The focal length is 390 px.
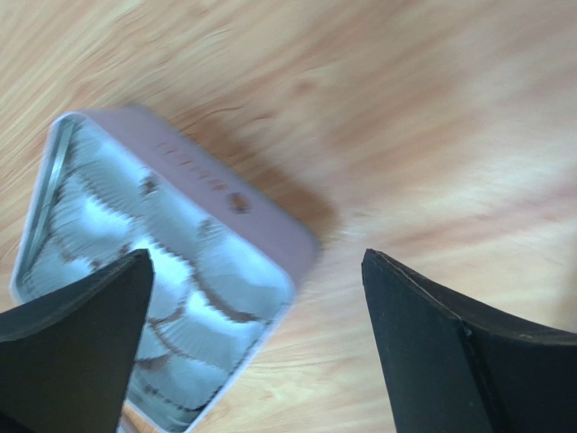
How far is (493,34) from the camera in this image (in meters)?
0.197

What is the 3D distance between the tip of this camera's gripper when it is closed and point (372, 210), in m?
0.115

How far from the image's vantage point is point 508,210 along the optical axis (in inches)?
8.64

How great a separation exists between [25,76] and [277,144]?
0.724 ft

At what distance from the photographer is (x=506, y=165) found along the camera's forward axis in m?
0.213

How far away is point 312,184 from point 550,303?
0.493 feet

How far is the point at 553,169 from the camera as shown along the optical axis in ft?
0.680

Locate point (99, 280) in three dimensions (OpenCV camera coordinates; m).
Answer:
(-0.053, 0.018, 0.105)

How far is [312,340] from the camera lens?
28.6 centimetres

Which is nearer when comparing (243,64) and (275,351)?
(243,64)

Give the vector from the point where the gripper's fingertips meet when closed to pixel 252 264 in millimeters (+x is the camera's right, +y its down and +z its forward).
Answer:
(-12, 15, 103)

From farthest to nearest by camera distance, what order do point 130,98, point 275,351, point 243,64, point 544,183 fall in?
point 275,351 > point 130,98 > point 243,64 > point 544,183

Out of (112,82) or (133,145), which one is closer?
(133,145)

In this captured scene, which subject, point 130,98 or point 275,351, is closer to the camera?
point 130,98

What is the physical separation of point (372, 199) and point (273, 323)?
9.5 cm

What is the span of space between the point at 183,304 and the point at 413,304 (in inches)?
8.02

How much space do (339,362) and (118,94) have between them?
0.254 metres

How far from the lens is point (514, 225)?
0.221 m

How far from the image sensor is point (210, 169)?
0.820 ft

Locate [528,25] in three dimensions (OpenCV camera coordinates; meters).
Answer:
(0.113, -0.091, 0.192)

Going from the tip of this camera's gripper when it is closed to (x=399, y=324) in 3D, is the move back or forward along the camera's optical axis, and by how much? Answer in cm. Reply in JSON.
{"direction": "back", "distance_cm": 3.6}

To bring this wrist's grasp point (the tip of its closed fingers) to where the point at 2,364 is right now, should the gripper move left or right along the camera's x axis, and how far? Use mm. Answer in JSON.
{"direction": "left", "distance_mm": 35}

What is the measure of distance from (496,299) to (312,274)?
0.111 metres

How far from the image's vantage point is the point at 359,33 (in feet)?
0.701

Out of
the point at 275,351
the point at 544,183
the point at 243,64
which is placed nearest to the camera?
the point at 544,183

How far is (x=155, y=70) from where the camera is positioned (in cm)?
25.7

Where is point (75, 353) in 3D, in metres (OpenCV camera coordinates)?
(-0.049, 0.031, 0.084)
